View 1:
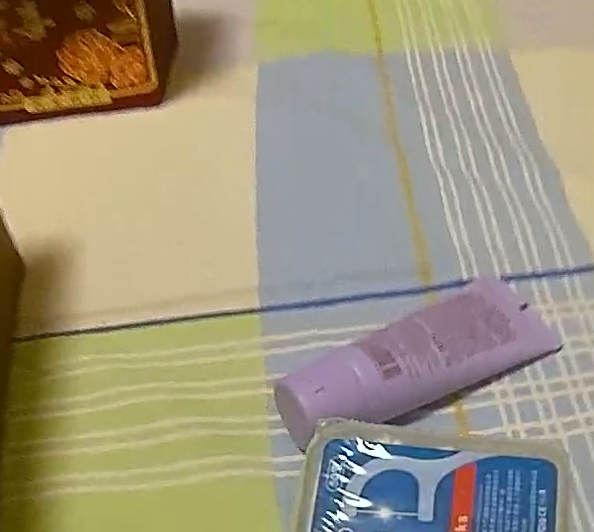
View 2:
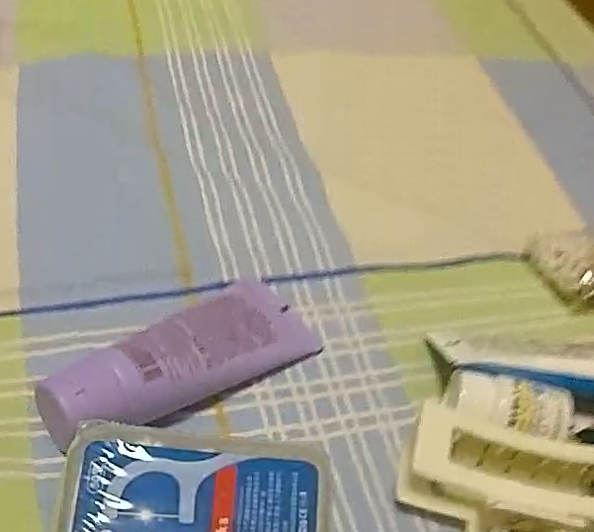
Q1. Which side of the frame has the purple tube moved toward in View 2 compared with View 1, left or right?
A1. Left.

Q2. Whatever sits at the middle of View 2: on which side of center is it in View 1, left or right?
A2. Right.

